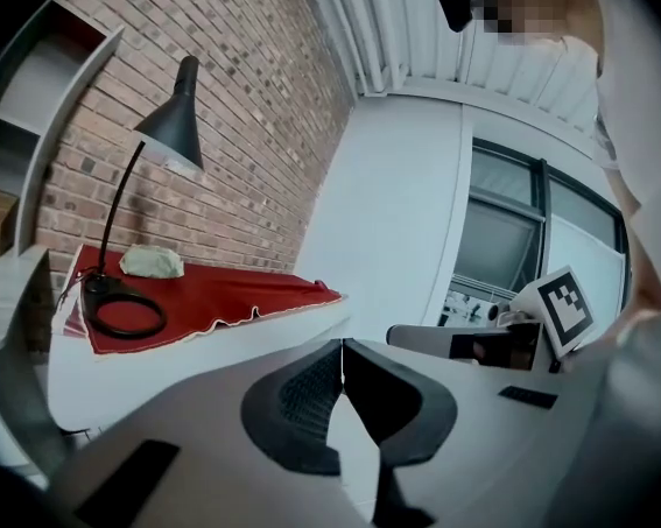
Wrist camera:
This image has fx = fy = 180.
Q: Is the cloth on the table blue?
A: No, it's red
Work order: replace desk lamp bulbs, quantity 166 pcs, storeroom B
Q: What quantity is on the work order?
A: 166 pcs
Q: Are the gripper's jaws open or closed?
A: Slightly open
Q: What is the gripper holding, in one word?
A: Nothing
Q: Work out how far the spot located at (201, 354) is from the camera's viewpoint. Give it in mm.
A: 224mm.
